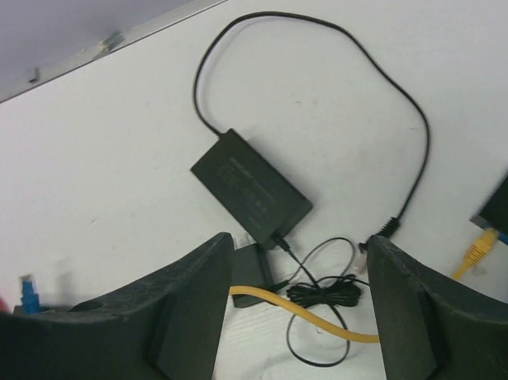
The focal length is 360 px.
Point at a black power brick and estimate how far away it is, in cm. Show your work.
Location: (246, 185)
Endpoints: (209, 150), (291, 229)
Size in pixels = sqrt((291 - 209)^2 + (229 - 150)^2) = 114 px
True size: about 10.8 cm
Distance from the camera = focal length * true size / size in pixels = 360 * 10.8 / 114 = 34.1 cm
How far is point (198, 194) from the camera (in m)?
0.37
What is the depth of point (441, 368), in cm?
7.0
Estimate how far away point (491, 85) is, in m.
0.34
